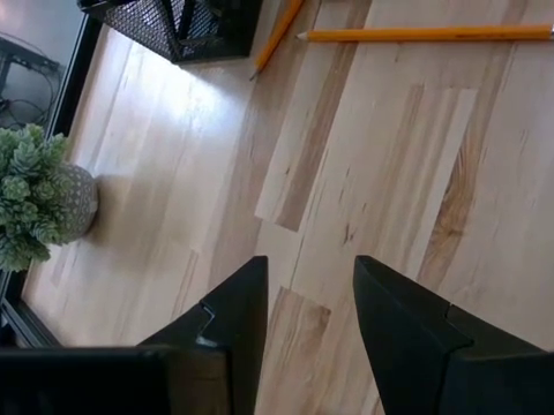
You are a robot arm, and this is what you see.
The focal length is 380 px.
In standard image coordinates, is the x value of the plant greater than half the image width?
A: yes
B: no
B: no
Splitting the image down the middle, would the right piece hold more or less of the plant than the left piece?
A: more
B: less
B: less
